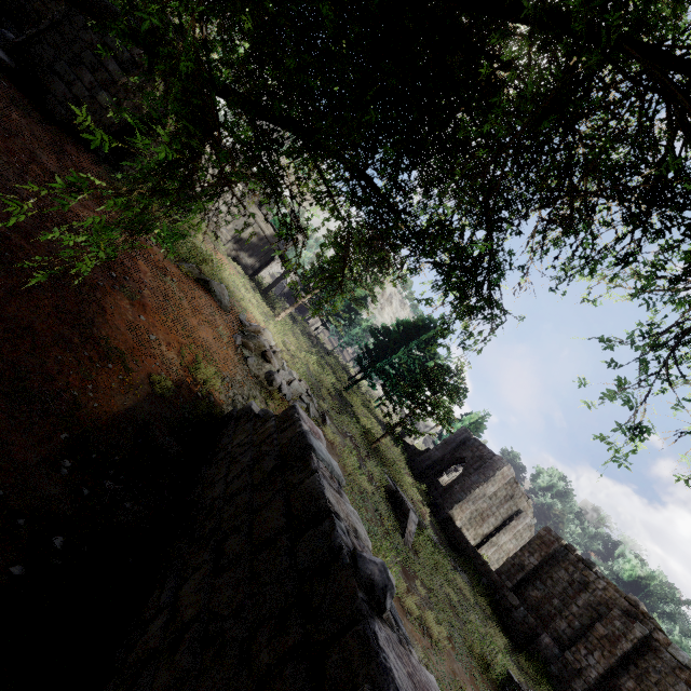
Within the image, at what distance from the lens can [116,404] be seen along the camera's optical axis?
5.59 meters

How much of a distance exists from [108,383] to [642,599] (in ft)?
219

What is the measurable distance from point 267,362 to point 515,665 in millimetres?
15758

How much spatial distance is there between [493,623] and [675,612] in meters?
45.9

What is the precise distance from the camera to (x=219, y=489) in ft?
16.4

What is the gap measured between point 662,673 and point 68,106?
3011 centimetres

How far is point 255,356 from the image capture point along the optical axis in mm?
12664

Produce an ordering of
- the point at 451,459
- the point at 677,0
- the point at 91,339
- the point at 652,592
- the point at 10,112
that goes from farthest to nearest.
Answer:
the point at 652,592
the point at 451,459
the point at 10,112
the point at 91,339
the point at 677,0

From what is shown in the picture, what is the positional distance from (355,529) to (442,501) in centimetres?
2591

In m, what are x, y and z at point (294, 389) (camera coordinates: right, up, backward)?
(-2.15, -1.83, -14.49)

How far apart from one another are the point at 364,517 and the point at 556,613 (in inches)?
558

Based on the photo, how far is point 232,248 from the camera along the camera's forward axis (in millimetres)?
27188

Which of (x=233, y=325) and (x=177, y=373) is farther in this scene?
(x=233, y=325)

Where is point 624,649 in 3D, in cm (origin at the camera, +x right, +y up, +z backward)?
(1232, -1342, -1525)

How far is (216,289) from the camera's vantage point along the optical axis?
41.7ft

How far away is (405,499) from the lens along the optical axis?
17.1 metres

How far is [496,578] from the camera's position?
20.6 m

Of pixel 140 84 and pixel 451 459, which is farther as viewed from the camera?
pixel 451 459

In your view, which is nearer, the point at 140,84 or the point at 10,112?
the point at 10,112

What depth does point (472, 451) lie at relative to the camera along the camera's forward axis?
28.8m

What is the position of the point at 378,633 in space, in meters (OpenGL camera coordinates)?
(0.20, -1.75, -2.10)

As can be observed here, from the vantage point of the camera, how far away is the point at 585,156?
245 centimetres

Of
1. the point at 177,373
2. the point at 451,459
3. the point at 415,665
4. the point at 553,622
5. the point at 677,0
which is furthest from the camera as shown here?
the point at 451,459
